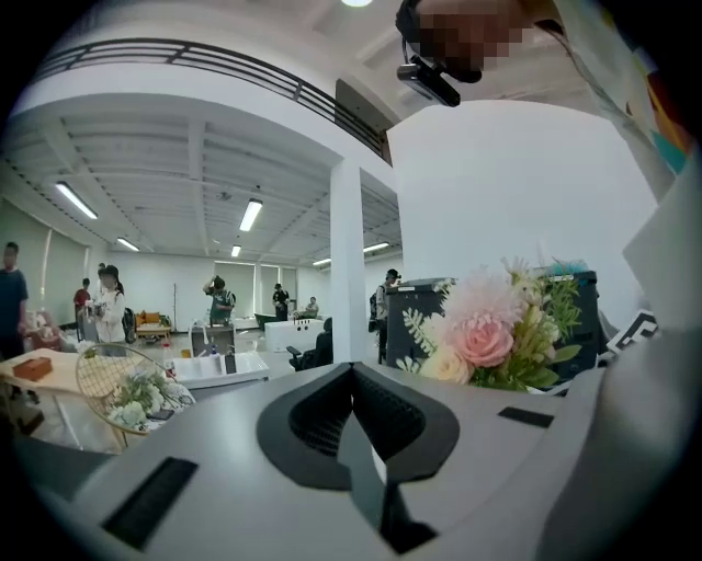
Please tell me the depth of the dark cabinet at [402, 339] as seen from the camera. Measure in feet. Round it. 4
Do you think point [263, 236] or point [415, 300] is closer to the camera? point [415, 300]
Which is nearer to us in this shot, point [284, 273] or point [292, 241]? point [292, 241]
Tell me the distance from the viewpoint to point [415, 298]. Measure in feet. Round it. 4
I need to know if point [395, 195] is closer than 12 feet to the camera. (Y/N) Y
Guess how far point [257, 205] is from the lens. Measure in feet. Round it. 7
